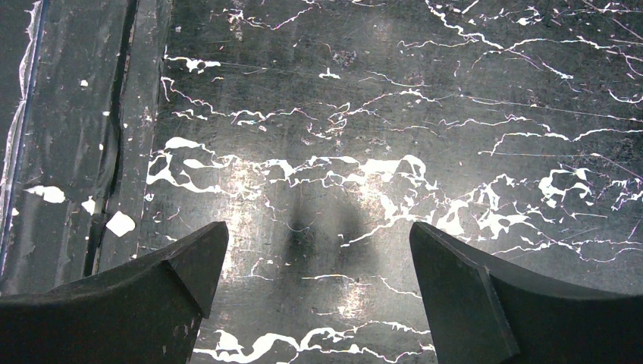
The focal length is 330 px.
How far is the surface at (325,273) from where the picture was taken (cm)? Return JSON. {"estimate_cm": 25.5}
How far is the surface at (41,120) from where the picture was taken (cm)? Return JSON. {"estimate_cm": 25.6}
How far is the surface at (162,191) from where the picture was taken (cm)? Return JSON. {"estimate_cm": 25.5}
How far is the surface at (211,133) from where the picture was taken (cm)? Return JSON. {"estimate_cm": 25.7}
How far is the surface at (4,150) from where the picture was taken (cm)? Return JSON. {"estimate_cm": 25.2}
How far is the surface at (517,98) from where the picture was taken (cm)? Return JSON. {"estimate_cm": 26.2}
